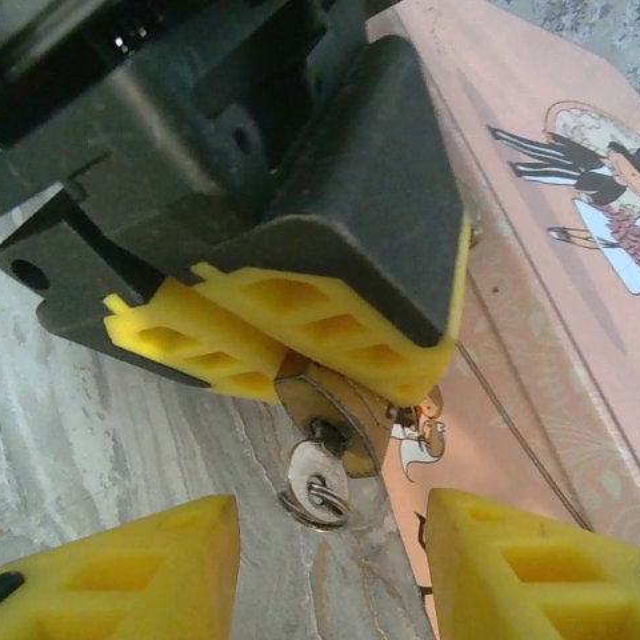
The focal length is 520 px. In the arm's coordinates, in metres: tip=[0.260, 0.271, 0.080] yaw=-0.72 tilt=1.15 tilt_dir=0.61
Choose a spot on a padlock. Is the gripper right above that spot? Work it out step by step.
Padlock: pixel (347, 414)
Spot straight below the gripper: (317, 527)
Error right in the picture ≈ -0.002 m
Error up in the picture ≈ 0.017 m
Picture right, in the arm's axes = (cos(yaw), sin(yaw)) = (cos(-0.72), sin(-0.72)) = (0.752, -0.659)
Picture up, in the arm's axes = (-sin(yaw), cos(yaw)) = (0.659, 0.752)
Move = error right × picture right + error up × picture up = -0.002 × (0.752, -0.659) + 0.017 × (0.659, 0.752) = (0.010, 0.014) m
Goal = tip + move = (0.260, 0.271) + (0.010, 0.014) = (0.270, 0.285) m
Length of the move = √(0.010² + 0.014²) = 0.017 m
Lined up (within 0.02 m)? 0.017 < 0.02, so yes
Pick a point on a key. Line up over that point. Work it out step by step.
Key: pixel (316, 483)
Spot straight below the gripper: (317, 527)
Error right in the picture ≈ -0.002 m
Error up in the picture ≈ 0.008 m
Picture right, in the arm's axes = (cos(yaw), sin(yaw)) = (cos(-0.72), sin(-0.72)) = (0.752, -0.659)
Picture up, in the arm's axes = (-sin(yaw), cos(yaw)) = (0.659, 0.752)
Move = error right × picture right + error up × picture up = -0.002 × (0.752, -0.659) + 0.008 × (0.659, 0.752) = (0.004, 0.007) m
Goal = tip + move = (0.260, 0.271) + (0.004, 0.007) = (0.264, 0.278) m
Length of the move = √(0.004² + 0.007²) = 0.008 m
Lined up to begin with (within 0.02 m)? 0.008 < 0.02, so yes
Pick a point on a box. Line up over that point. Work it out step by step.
Box: pixel (594, 347)
Spot straight below the gripper: (317, 527)
Error right in the picture ≈ 0.059 m
Error up in the picture ≈ 0.041 m
Picture right, in the arm's axes = (cos(yaw), sin(yaw)) = (cos(-0.72), sin(-0.72)) = (0.752, -0.659)
Picture up, in the arm's axes = (-sin(yaw), cos(yaw)) = (0.659, 0.752)
Move = error right × picture right + error up × picture up = 0.059 × (0.752, -0.659) + 0.041 × (0.659, 0.752) = (0.071, -0.008) m
Goal = tip + move = (0.260, 0.271) + (0.071, -0.008) = (0.331, 0.263) m
Length of the move = √(0.071² + (-0.008)²) = 0.071 m
Lined up to begin with (within 0.02 m)? 0.071 ≥ 0.02, so no
